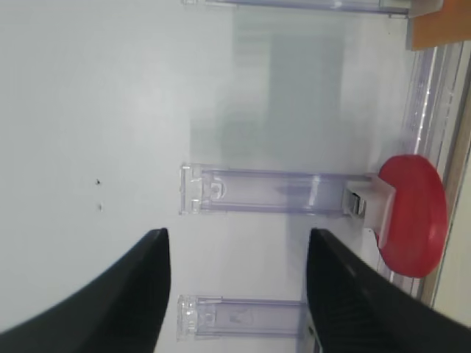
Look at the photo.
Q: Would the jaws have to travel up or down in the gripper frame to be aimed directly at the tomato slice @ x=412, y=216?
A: Down.
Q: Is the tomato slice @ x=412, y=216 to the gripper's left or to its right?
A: Right.
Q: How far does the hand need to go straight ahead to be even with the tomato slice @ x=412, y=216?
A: 3.4 inches.
